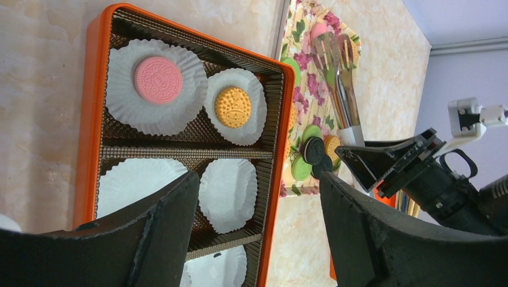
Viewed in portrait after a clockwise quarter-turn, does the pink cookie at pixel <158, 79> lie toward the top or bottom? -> top
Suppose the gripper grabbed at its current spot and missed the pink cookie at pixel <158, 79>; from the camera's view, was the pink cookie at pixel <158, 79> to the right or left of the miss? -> left
